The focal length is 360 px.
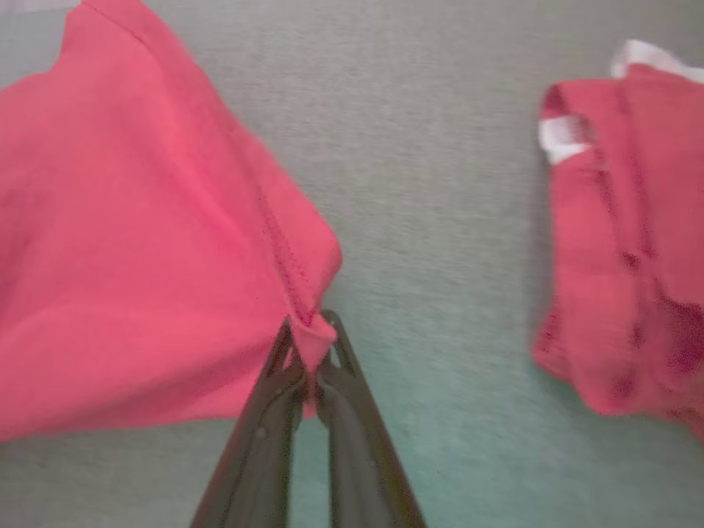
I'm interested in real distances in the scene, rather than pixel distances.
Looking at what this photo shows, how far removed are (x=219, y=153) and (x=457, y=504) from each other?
0.166m

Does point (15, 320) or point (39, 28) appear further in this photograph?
point (39, 28)

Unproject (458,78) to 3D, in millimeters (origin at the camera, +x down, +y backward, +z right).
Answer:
(-99, -209, 56)

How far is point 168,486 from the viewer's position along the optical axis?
127mm

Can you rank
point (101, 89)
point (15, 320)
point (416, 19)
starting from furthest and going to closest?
point (416, 19) > point (101, 89) > point (15, 320)

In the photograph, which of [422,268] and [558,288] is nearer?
[558,288]

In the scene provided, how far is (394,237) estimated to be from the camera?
0.168 m

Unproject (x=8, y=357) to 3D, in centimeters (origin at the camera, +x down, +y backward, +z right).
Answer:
(3.2, -10.9, -12.1)

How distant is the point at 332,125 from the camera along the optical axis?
7.56 inches

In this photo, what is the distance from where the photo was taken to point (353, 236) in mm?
167

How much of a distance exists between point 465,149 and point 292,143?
8.5cm

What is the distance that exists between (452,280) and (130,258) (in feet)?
0.435

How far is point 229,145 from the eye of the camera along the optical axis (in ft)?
0.491

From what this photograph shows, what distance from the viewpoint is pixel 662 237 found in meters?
0.122

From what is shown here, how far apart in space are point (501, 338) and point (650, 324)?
0.049 meters

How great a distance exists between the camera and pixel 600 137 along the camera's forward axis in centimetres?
14.8

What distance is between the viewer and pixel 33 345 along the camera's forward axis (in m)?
0.112

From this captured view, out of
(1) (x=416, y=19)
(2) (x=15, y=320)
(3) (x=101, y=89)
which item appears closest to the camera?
(2) (x=15, y=320)

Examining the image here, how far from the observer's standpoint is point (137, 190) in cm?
14.4

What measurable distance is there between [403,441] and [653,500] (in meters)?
0.095

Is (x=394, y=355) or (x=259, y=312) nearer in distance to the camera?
(x=259, y=312)

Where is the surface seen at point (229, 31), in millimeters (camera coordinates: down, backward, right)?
(-145, -226, -77)

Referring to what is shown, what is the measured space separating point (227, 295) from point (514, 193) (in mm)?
137
